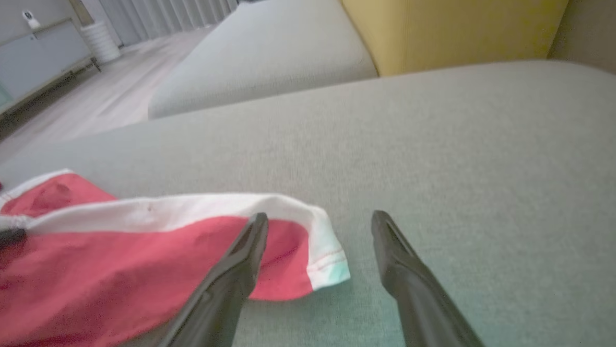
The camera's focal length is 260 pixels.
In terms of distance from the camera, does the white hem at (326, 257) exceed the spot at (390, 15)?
No

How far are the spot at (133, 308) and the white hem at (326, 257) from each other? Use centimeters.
It's about 12.3 centimeters.

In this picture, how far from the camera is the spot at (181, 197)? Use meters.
Depth: 0.191 meters.

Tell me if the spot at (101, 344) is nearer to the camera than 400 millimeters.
Yes

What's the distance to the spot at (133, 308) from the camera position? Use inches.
About 5.9 inches.

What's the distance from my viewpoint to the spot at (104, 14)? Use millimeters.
It's 3341 millimeters away.

